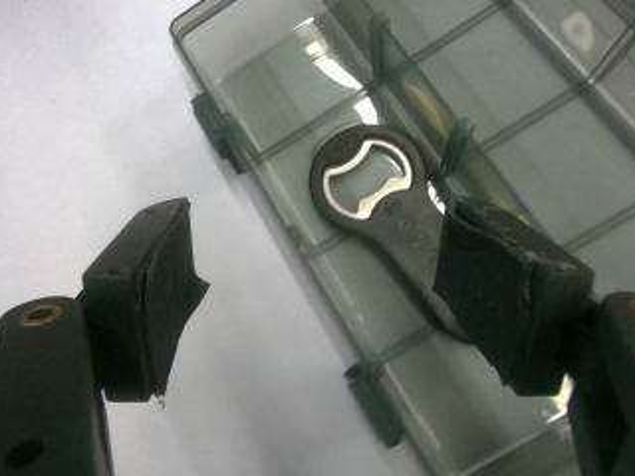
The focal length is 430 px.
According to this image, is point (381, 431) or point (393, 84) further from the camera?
point (393, 84)

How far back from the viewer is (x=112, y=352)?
0.240 feet

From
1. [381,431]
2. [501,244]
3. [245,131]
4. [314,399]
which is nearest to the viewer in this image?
[501,244]

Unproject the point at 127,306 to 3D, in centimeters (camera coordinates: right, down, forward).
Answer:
(-3.2, 1.1, 7.0)

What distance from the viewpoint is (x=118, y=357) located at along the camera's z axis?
0.241 feet

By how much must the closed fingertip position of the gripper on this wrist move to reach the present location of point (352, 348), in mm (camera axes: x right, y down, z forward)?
(13, 37, 58)

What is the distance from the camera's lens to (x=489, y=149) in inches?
6.95

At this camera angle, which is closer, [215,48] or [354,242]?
[354,242]

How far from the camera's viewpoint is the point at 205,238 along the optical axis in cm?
18.8

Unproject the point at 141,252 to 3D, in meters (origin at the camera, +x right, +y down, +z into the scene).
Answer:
(-0.032, 0.003, 0.077)

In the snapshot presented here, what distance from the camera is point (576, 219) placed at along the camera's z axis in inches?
6.54

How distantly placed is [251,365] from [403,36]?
0.156 metres

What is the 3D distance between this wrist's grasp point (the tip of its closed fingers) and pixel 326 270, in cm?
6.5

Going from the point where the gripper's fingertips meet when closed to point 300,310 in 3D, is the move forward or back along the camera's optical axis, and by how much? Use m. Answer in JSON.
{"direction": "forward", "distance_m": 0.064}

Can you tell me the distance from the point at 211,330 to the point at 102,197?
0.086 m

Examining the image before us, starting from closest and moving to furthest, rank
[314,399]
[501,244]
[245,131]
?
[501,244]
[314,399]
[245,131]

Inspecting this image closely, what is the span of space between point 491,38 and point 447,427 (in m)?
0.157

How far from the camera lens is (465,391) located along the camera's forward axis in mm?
161

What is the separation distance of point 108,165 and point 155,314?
6.04 inches

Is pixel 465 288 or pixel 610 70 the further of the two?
pixel 610 70

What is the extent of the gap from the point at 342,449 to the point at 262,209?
101mm

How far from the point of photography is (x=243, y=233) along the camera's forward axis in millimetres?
186

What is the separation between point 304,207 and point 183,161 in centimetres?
6.3

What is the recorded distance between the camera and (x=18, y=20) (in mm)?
233

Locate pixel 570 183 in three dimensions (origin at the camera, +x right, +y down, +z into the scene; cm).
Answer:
(9.5, -2.1, 16.9)

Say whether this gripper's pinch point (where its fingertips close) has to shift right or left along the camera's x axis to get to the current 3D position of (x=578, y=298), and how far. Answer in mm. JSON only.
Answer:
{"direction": "right", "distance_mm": 44}

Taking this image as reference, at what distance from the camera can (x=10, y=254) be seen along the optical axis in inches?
8.01
